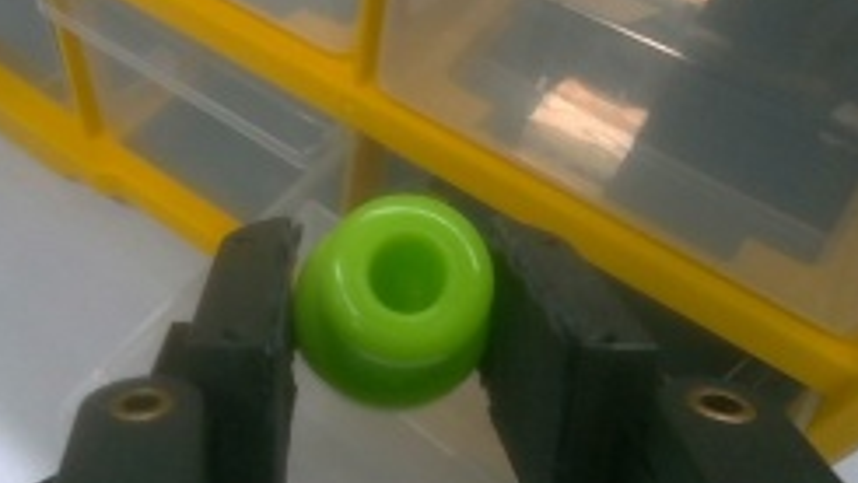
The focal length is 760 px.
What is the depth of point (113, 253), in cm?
29.6
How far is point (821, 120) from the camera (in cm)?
12.2
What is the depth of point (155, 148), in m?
0.283
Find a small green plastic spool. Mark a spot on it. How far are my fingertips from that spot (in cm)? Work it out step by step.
Where the fingertips would meet: pixel (381, 271), depth ~ 11.2 cm
Small green plastic spool: pixel (390, 309), depth ~ 9.4 cm
Ahead = object depth - fingertip depth = 9.4 - 11.2 = -1.8 cm
Right of the fingertips ~ 0.0 cm
Down from the fingertips ~ 0.4 cm
Distance = sqrt(ahead**2 + right**2 + down**2) = sqrt((-1.8)**2 + 0.0**2 + 0.4**2) = 1.8 cm
